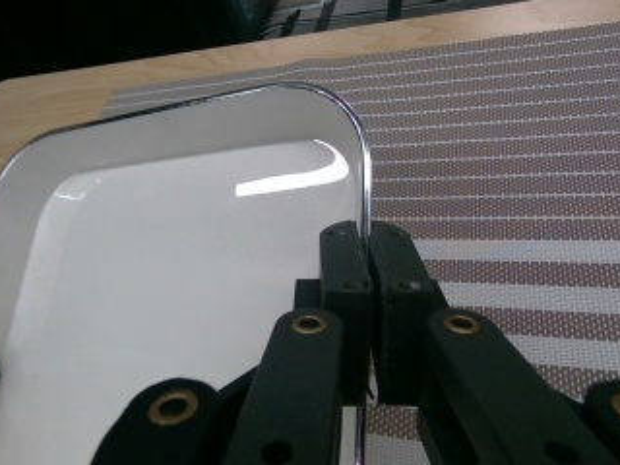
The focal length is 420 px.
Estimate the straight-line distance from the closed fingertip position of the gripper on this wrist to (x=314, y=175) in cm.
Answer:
5.5

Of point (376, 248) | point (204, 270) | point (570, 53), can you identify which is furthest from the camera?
point (570, 53)

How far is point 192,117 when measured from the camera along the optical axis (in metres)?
0.166

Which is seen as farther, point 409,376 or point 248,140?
point 248,140

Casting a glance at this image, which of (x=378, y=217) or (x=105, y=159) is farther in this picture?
(x=378, y=217)

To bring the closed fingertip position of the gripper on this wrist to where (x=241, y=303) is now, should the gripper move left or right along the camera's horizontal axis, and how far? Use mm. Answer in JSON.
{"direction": "left", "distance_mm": 37}

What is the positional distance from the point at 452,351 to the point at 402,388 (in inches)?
0.68

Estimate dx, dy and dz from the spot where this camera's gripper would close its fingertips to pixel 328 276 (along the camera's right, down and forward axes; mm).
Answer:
(-10, 2, -31)

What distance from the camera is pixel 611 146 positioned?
7.92 inches

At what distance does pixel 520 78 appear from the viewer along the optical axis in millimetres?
242

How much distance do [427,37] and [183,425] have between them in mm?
300

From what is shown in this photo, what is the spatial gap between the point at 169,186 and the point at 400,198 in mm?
116

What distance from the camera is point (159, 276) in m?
0.167

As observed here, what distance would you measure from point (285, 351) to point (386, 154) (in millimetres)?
196

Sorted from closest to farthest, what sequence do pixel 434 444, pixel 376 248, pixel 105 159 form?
pixel 434 444 → pixel 376 248 → pixel 105 159

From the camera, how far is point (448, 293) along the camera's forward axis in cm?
18.9

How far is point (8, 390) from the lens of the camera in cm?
16.2

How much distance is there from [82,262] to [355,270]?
0.460ft

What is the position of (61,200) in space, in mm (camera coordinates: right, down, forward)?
(-110, -14, 190)

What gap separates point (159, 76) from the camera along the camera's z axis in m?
0.368

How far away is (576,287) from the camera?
6.79 inches

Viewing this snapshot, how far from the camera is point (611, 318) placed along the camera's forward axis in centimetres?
16.2

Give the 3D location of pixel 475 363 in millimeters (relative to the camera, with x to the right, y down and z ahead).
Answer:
(24, 19, 60)

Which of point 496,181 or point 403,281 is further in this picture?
point 496,181

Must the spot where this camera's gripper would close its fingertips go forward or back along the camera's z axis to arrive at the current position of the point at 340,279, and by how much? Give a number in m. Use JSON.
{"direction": "back", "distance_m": 0.033}

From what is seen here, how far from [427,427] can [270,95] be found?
117 millimetres

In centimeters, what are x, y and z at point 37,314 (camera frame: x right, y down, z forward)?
(-11.0, 3.3, 17.4)
